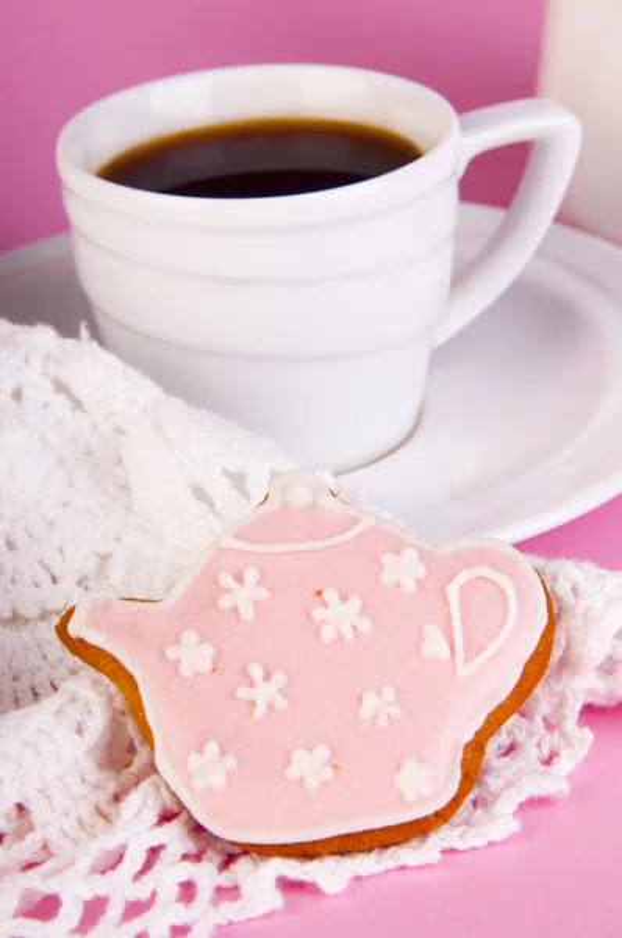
1. Which of the cup handle at (524, 205) or the teapot-shaped cookie is the shorter distance from the camera?
It looks like the teapot-shaped cookie is nearer.
2. Say the depth of the white coffee cup.
Its depth is about 32.8 centimetres.
3. I'd like to know which is nearer the camera: the spot at pixel (49, 773) or the spot at pixel (91, 63).
Should be the spot at pixel (49, 773).
4. Depth comparison between the white sugar flower decoration at (339, 616) and the spot at pixel (338, 325): which is farther?
The spot at pixel (338, 325), it's more distant.
5. Tell me if the spot at pixel (521, 630) is nearer to the camera than 50 centimetres.
Yep
6. Please compute the straight-line distance between the cup handle at (524, 205) and the spot at pixel (338, 325).
Just about 6.6 centimetres.
